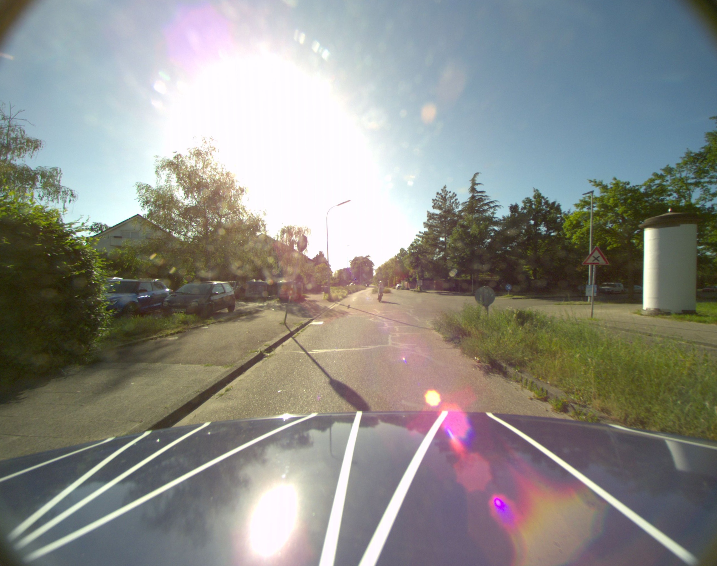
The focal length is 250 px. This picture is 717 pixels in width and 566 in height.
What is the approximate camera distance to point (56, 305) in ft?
13.6

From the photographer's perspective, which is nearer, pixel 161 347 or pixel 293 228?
pixel 161 347

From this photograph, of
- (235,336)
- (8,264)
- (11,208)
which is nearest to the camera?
(8,264)

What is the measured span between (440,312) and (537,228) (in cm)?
3560

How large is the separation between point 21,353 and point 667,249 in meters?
18.4

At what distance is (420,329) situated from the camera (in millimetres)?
9095

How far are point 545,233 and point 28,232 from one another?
45.4 metres

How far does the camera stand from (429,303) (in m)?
20.7

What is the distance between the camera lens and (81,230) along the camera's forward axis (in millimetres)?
4690

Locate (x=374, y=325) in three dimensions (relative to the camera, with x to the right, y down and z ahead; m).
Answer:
(0.63, 1.72, 10.18)

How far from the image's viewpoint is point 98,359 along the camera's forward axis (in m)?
4.74

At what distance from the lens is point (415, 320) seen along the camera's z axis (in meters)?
11.1

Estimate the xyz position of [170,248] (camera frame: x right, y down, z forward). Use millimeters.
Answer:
(-15321, -2805, 20714)

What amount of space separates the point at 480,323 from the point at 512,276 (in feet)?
122

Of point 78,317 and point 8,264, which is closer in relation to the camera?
point 8,264

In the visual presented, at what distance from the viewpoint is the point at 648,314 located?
34.3ft

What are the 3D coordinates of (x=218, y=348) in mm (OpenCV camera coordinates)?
(-3392, 1574, 6100)

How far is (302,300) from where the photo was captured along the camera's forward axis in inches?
832

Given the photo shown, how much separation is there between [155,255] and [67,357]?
19100mm

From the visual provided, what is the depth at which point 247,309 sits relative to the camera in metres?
14.2

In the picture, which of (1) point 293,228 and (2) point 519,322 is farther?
(1) point 293,228

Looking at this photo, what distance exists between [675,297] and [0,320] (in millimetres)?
18490

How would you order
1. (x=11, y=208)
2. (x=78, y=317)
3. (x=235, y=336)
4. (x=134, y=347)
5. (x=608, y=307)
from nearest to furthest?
(x=11, y=208) < (x=78, y=317) < (x=134, y=347) < (x=235, y=336) < (x=608, y=307)
